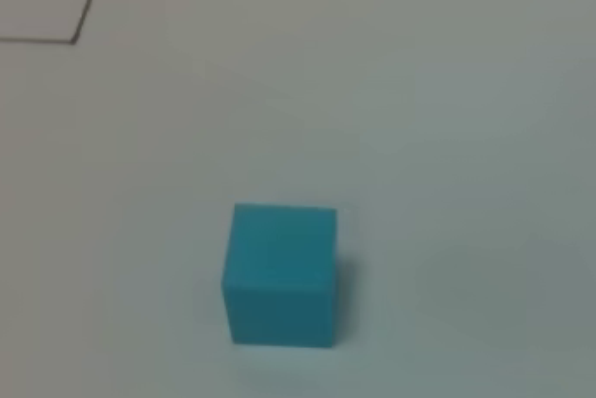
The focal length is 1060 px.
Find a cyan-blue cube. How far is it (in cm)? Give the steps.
Position in the image: (282, 252)
Opposite edges: (277, 345), (282, 206)
Apparent size = sqrt((282 - 277)^2 + (345 - 206)^2) = 139 px
Actual size: about 5.4 cm
Distance from the camera = focal length * actual size / apparent size = 1060 * 5.4 / 139 = 41.2 cm
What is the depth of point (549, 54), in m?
0.534
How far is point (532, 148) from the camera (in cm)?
49.3
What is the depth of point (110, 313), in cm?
42.5
